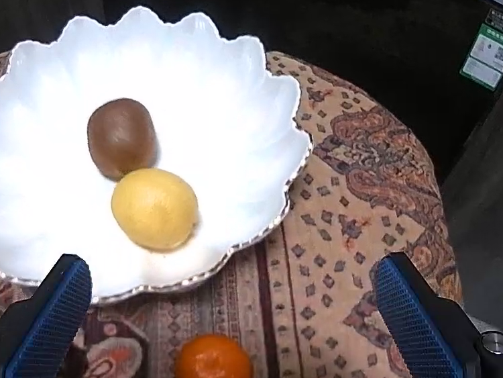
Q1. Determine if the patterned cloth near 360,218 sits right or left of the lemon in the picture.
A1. Right

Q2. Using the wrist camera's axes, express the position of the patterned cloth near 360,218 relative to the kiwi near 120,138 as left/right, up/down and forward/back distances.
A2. 192 millimetres right, 65 millimetres down, 14 millimetres forward

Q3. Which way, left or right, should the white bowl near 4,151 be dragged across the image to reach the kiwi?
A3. Right

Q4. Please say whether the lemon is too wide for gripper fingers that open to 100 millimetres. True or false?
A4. False

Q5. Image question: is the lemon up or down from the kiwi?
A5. Down

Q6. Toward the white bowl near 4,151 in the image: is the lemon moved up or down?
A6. Up

